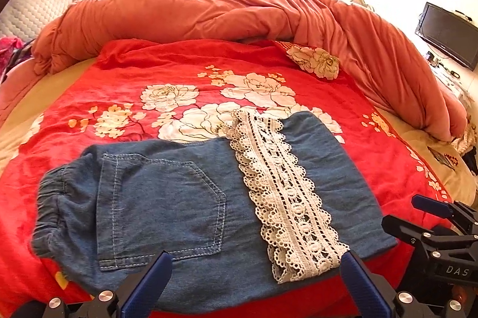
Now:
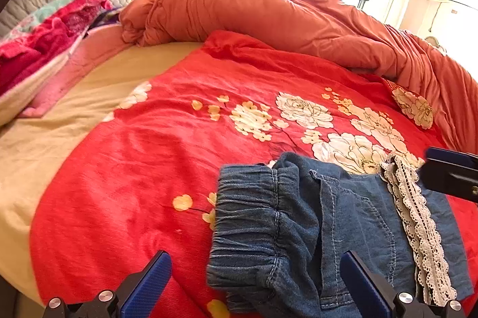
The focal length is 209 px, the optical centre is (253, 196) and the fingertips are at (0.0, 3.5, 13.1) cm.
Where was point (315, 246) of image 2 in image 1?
[90, 217]
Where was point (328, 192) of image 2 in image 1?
[111, 169]
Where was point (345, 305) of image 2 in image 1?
[126, 269]
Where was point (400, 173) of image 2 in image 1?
[245, 126]
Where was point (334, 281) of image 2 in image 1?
[110, 246]
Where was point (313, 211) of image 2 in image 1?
[95, 188]
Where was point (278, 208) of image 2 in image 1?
[65, 192]
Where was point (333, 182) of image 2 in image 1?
[130, 158]
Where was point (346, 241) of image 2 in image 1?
[131, 209]
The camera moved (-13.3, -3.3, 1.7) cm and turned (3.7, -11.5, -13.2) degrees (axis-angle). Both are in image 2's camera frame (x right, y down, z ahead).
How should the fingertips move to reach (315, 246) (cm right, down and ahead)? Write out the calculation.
Same point in image 1: (90, 217)
Lens distortion: too large to triangulate
Depth by eye ≈ 12.0 cm
Right of the camera ≈ 3.7 cm
Down from the camera ≈ 3.0 cm
Offset = (right, down, depth) − fingertips = (3.7, 3.0, 12.0) − (0.0, 3.5, 13.1) = (3.7, -0.5, -1.1) cm
Between the fingers? maybe
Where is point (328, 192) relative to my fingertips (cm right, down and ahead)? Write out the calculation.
Same point in image 1: (111, 169)
Lens distortion: too large to triangulate
Depth by eye ≈ 14.6 cm
Right of the camera ≈ 5.5 cm
Down from the camera ≈ -0.3 cm
Offset = (right, down, depth) − fingertips = (5.5, -0.3, 14.6) − (0.0, 3.5, 13.1) = (5.5, -3.8, 1.5) cm
Between the fingers? no
